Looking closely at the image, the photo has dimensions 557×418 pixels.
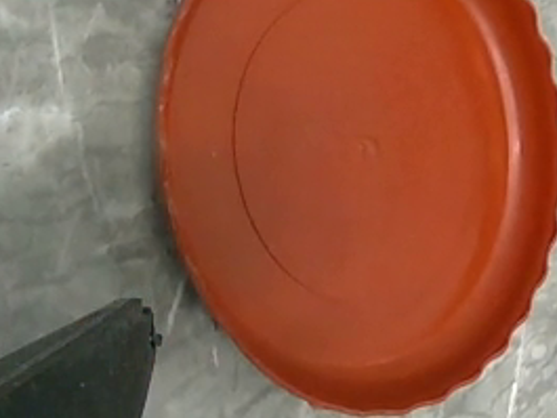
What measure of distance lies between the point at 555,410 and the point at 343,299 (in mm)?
134

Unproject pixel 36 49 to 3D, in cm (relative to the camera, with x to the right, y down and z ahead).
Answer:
(-5.9, -4.0, 21.8)

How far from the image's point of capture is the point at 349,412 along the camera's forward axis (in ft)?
0.82

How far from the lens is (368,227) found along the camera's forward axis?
0.912ft

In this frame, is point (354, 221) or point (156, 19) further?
point (354, 221)

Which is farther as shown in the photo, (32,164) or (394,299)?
(394,299)

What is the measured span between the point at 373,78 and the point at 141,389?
0.528 feet

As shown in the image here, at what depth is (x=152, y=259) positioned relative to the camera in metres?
0.23

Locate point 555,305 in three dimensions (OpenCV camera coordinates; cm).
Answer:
(12.0, 4.2, 34.2)

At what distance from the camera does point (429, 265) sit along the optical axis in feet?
0.97

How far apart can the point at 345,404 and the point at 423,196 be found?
0.273 ft

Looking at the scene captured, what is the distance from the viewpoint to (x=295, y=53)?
261mm

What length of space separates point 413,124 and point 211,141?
0.08m

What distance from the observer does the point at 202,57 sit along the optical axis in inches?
9.48

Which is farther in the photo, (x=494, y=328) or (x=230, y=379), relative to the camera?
(x=494, y=328)

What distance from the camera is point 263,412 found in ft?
0.84

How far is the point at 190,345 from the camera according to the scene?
0.790 feet
